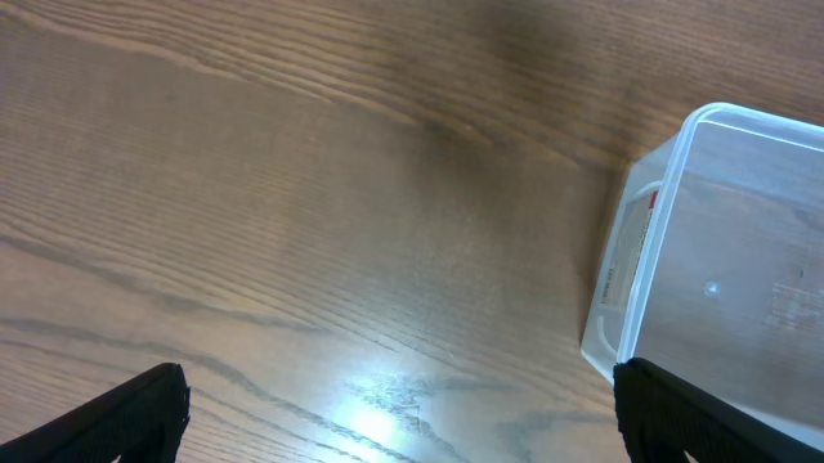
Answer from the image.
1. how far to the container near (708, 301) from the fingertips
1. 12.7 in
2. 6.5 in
1. 12.7 in
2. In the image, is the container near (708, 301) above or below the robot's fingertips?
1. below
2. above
2. above
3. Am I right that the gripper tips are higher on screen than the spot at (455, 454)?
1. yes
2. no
1. yes
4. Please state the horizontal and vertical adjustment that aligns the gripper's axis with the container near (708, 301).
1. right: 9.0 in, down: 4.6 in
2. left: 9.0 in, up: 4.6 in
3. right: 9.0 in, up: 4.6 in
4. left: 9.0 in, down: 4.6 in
1. right: 9.0 in, down: 4.6 in
